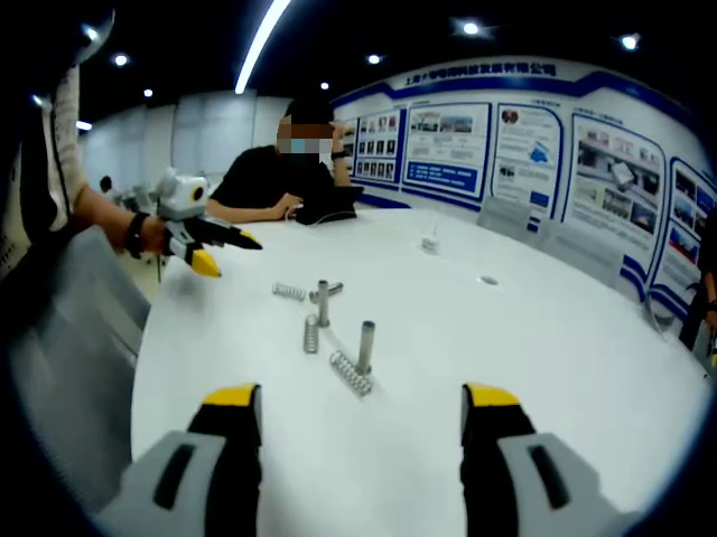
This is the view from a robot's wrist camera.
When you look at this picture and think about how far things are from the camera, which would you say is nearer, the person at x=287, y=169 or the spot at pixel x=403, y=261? The spot at pixel x=403, y=261 sits closer.
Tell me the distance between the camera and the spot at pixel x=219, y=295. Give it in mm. That's 307 mm.
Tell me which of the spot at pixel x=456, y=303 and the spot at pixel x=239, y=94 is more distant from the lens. The spot at pixel x=239, y=94 is farther.
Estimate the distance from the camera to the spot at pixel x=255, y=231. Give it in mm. Roughly 622 mm.
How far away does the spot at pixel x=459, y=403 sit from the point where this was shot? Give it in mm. I'd say 183 mm.
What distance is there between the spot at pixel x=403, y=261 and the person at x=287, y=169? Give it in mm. Approximately 579 mm.
